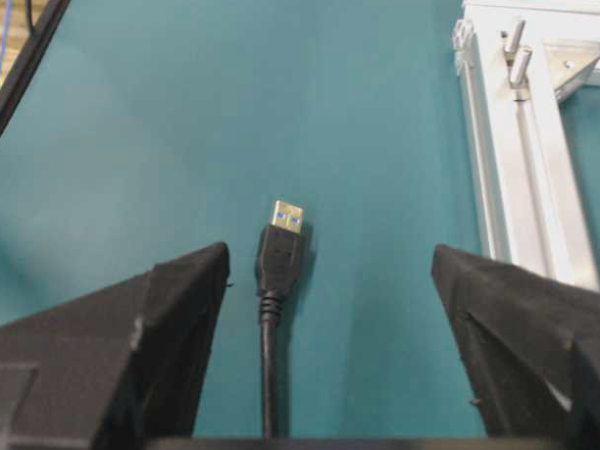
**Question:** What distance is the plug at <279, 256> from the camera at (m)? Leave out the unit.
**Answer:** 0.229

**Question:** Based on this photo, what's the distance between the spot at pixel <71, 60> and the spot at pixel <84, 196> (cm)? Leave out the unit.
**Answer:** 7.3

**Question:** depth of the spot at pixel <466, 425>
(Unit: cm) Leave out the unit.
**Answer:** 21.1

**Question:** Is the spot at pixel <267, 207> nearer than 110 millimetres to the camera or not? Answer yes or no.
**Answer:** No.

